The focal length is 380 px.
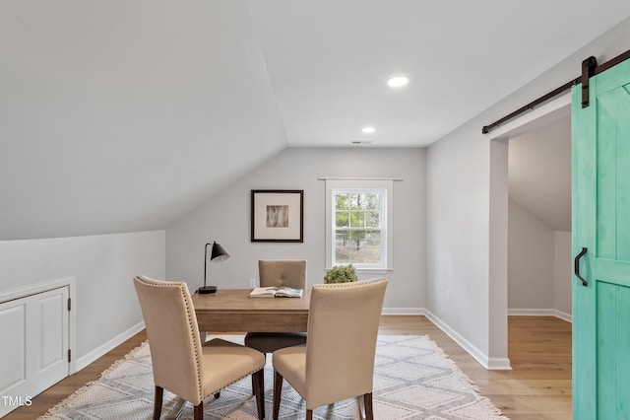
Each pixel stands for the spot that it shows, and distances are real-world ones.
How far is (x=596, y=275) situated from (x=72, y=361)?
374 cm

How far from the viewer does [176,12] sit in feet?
4.80

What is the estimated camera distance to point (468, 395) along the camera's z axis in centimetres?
279

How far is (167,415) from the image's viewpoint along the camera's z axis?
2469mm

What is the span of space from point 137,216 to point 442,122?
3128 millimetres

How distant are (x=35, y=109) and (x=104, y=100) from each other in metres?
0.28

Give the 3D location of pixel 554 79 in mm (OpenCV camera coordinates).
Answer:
(1563, -851, 2496)

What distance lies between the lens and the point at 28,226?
232 centimetres

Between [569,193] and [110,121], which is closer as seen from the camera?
[110,121]

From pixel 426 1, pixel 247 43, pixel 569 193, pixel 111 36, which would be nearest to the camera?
pixel 111 36

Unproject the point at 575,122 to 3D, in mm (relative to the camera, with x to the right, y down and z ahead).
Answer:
(1499, -501, 2203)

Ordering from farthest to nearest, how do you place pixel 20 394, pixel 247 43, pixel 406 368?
pixel 406 368, pixel 20 394, pixel 247 43

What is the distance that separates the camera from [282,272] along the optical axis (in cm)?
364

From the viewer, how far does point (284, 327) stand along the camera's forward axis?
2436mm

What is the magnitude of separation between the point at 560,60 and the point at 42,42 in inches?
107

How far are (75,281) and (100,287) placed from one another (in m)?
0.42

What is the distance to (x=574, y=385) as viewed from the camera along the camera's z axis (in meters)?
2.21

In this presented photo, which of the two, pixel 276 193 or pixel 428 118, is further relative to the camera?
pixel 276 193

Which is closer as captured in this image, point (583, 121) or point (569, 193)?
point (583, 121)

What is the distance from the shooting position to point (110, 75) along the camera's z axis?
4.98 ft

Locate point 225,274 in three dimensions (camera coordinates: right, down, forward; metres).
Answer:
(-1.19, 0.86, 5.12)

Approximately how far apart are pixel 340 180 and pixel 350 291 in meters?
3.31

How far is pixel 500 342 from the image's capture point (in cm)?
335
